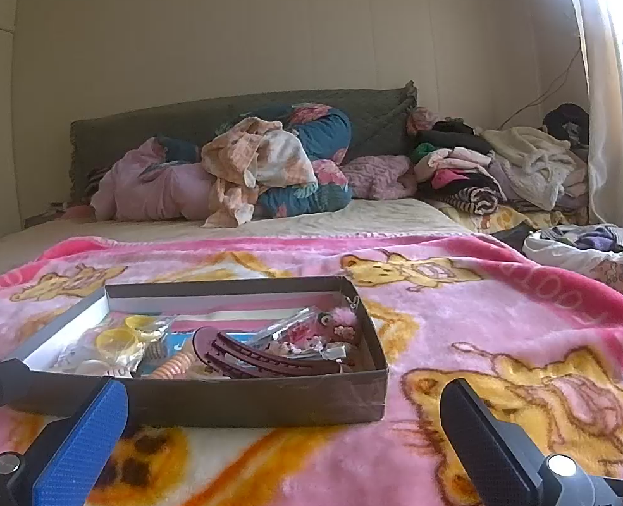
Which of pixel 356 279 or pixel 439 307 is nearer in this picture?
pixel 439 307

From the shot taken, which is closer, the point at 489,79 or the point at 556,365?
the point at 556,365

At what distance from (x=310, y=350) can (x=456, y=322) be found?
0.608 feet

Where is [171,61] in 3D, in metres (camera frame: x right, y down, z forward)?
(-0.892, -1.273, 2.208)

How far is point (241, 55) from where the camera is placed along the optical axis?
7.234ft

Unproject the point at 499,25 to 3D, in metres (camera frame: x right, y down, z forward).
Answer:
(1.289, -1.543, 2.075)

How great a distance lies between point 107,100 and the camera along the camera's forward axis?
2251 millimetres

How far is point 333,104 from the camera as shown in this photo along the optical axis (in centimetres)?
215.2

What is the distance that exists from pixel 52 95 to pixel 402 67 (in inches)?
96.64

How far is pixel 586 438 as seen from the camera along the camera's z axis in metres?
0.192

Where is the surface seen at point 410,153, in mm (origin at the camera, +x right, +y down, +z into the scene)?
(540, -544, 2029)

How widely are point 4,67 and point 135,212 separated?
220.2 cm

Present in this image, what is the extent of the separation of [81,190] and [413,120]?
2.060m

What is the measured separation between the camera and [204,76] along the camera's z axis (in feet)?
7.327

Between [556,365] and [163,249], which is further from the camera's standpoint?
[163,249]

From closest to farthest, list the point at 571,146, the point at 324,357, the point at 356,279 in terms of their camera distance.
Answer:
the point at 324,357, the point at 356,279, the point at 571,146

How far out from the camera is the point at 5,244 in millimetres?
1185

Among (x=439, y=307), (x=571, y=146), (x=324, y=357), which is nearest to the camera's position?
(x=324, y=357)

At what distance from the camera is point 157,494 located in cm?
17.6

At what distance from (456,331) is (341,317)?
12.7 cm

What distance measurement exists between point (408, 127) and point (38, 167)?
258.0cm

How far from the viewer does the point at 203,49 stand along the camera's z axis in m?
2.194

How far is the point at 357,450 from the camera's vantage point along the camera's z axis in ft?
0.697
